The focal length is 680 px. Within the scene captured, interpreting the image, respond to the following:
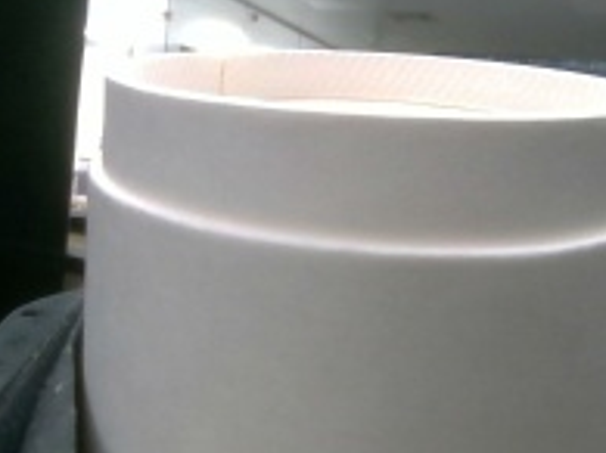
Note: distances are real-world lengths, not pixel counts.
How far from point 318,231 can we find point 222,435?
0.02 meters

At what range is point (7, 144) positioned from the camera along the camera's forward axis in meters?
1.50

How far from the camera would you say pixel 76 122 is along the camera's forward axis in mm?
1557

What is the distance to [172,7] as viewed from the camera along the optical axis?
203.79 inches

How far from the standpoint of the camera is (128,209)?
0.197ft

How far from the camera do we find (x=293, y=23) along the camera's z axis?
5519 mm

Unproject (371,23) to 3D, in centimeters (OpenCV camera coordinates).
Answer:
(53.0, -158.9, 548.2)

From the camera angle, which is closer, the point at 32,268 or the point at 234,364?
the point at 234,364

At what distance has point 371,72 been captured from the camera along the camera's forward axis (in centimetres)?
10.3

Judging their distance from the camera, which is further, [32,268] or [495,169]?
[32,268]

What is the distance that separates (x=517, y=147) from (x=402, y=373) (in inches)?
0.78

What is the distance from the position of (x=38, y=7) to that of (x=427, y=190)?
1632 millimetres

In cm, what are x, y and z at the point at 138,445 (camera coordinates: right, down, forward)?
(-1.6, 2.1, 6.4)

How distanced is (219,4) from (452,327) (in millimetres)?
5604

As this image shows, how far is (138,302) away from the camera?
0.06 meters

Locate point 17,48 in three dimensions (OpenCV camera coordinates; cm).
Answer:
(-62.8, -39.1, 149.0)

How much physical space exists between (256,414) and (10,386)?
0.03 m

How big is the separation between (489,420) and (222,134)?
0.03 m

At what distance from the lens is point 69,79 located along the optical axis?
1.54m

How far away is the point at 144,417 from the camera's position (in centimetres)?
6.3

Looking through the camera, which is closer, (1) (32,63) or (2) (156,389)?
(2) (156,389)
